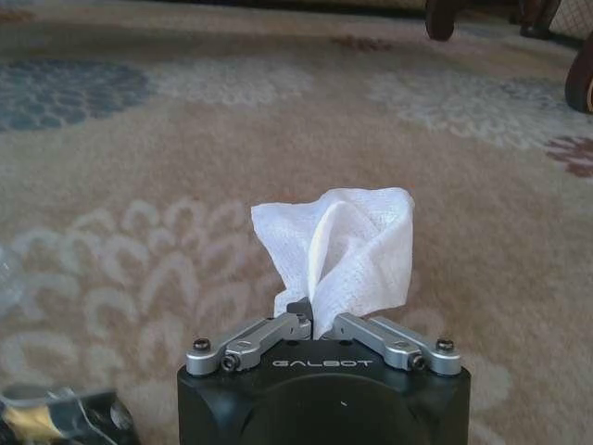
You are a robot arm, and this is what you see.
Which is at less depth: the spot at (321,23) or the spot at (52,361)? Reply in plain English. -> That would be the spot at (52,361).
How far from the camera would you say the spot at (161,14) is? Reply in plain English. -> I'd estimate 127.5 cm.
Find how much deeper the spot at (555,210) is than the spot at (45,223) in this image. Reply in plain English. -> Depth difference is 8.3 cm.
